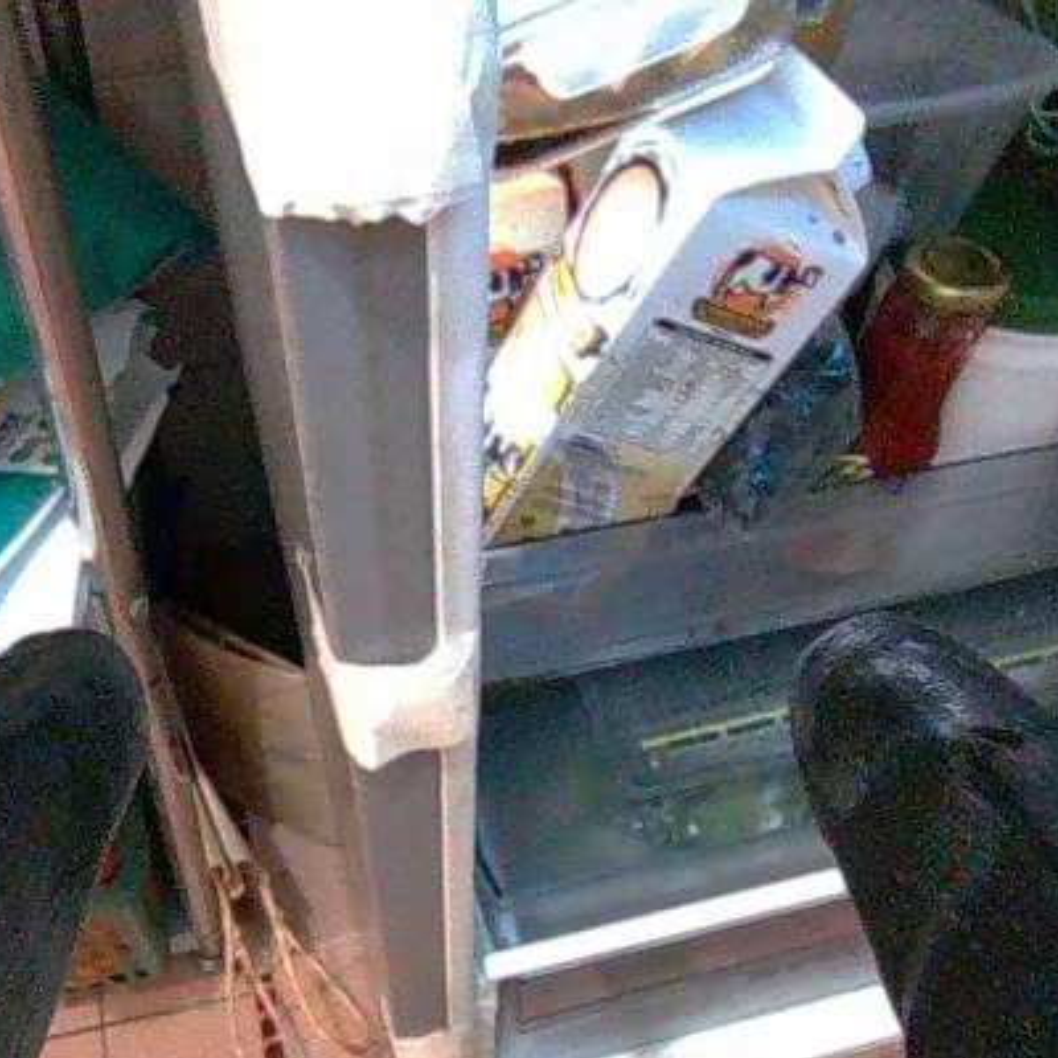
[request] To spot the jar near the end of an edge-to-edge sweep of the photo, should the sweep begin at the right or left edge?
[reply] left
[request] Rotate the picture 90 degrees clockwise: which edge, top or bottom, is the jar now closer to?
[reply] bottom
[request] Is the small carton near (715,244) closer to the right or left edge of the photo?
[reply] right
